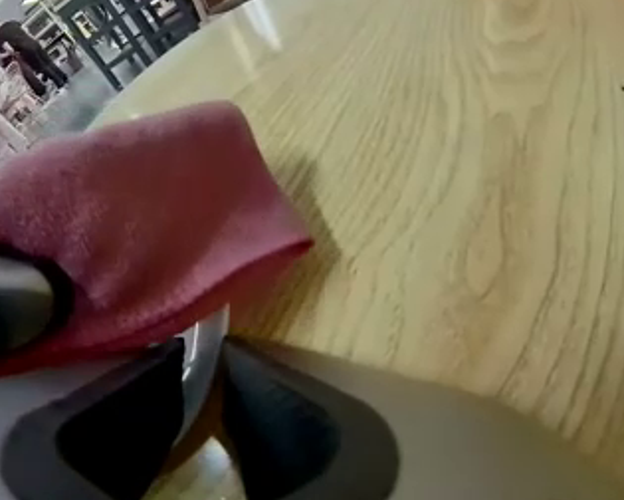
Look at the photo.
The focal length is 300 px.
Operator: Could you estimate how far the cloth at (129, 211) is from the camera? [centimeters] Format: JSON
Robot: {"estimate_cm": 7.6}
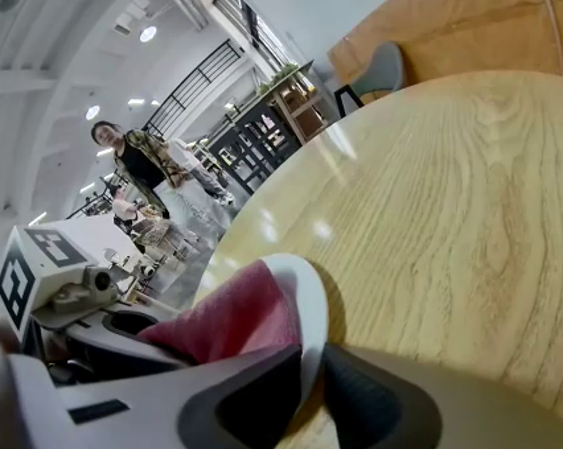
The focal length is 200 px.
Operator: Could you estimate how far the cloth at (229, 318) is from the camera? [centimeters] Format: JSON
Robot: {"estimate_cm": 14.1}
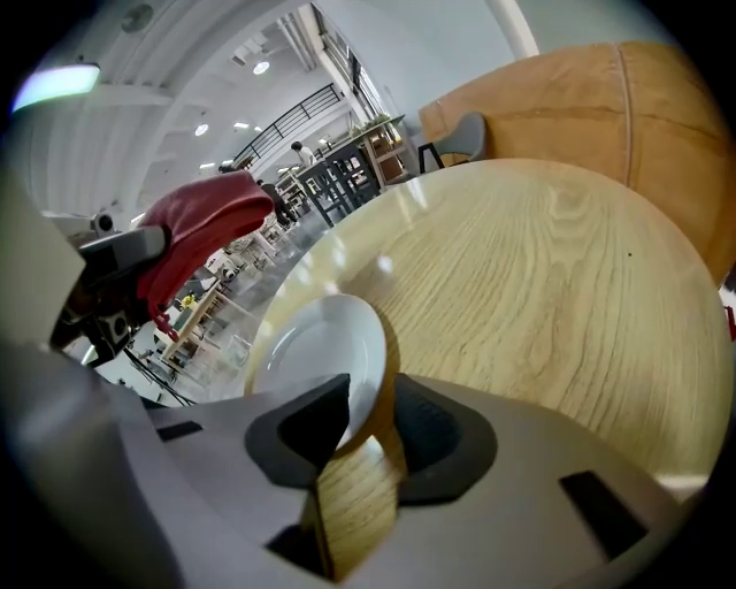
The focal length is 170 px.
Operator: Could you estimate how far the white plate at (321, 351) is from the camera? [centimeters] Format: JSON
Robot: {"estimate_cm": 15.4}
